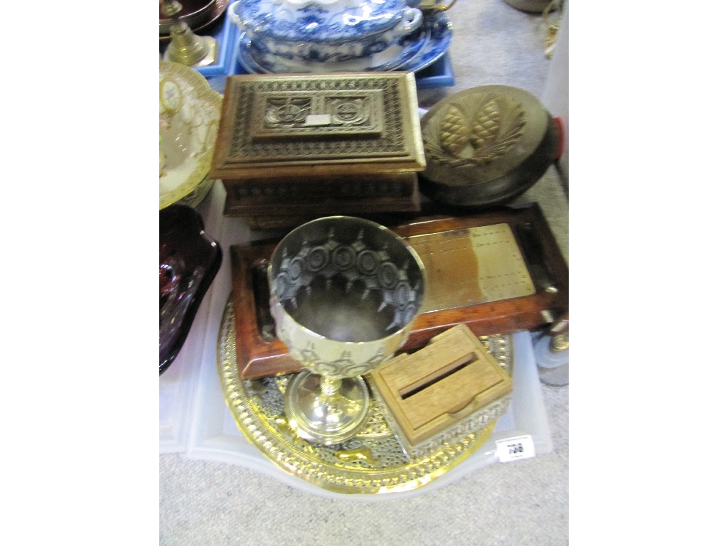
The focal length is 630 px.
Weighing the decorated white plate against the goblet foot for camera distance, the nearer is the goblet foot.
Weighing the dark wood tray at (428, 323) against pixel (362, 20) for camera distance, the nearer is the dark wood tray at (428, 323).
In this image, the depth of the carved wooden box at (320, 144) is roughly 56.7 cm.
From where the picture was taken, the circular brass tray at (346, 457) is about 52.3 cm away.
